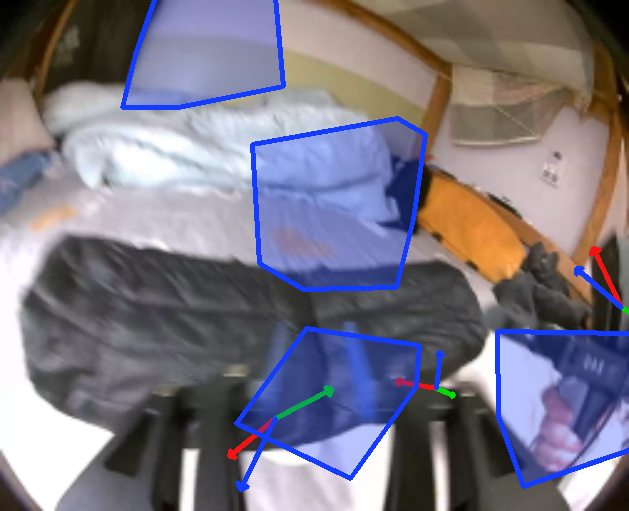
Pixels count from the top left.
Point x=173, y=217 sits 48.0 cm from the camera.
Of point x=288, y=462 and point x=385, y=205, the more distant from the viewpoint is point x=385, y=205.
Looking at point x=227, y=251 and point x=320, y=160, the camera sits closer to point x=227, y=251.
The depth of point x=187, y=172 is 53.8 cm.
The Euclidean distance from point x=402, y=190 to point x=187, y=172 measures 78.8 cm.
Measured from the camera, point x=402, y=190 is 91.2 cm away.
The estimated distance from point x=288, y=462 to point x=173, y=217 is 51.7 cm.
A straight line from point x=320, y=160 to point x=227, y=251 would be 38.6 cm long.
